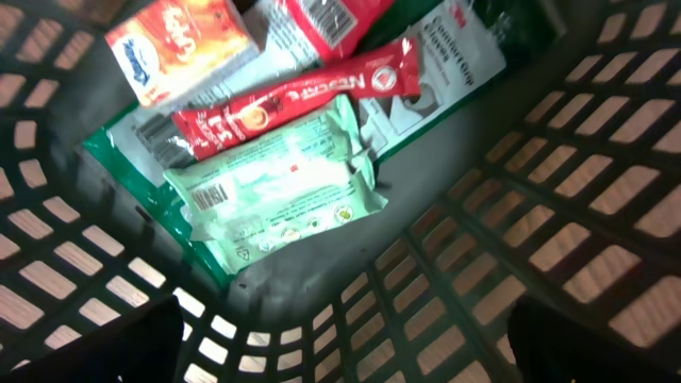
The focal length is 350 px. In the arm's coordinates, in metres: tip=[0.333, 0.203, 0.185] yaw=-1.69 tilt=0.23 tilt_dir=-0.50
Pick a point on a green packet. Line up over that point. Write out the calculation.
Green packet: at (282, 187)
Where the gripper would land: (323, 196)
Offset right in the picture ≈ -0.026 m
Offset up in the picture ≈ 0.006 m
Picture right, in the arm's axes = (cos(yaw), sin(yaw)) = (cos(-1.69), sin(-1.69)) = (-0.119, -0.993)
Picture up, in the arm's axes = (-sin(yaw), cos(yaw)) = (0.993, -0.119)
Move = offset right * picture right + offset up * picture up = -0.026 * (-0.119, -0.993) + 0.006 * (0.993, -0.119) = (0.009, 0.025) m
New position = tip + move = (0.333, 0.203) + (0.009, 0.025) = (0.342, 0.228) m
Length of the move = sqrt(0.009^2 + 0.025^2) = 0.027 m
Lined up already (within 0.02 m)? 0.027 >= 0.02, so no
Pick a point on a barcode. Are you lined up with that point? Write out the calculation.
Barcode: at (209, 196)
Where the gripper would land: (323, 196)
Offset right in the picture ≈ -0.073 m
Offset up in the picture ≈ -0.001 m
Picture right, in the arm's axes = (cos(yaw), sin(yaw)) = (cos(-1.69), sin(-1.69)) = (-0.119, -0.993)
Picture up, in the arm's axes = (-sin(yaw), cos(yaw)) = (0.993, -0.119)
Move = offset right * picture right + offset up * picture up = -0.073 * (-0.119, -0.993) + (-0.001) * (0.993, -0.119) = (0.008, 0.073) m
New position = tip + move = (0.333, 0.203) + (0.008, 0.073) = (0.341, 0.276) m
Length of the move = sqrt(0.008^2 + 0.073^2) = 0.073 m
Lined up (within 0.02 m)? 0.073 >= 0.02, so no
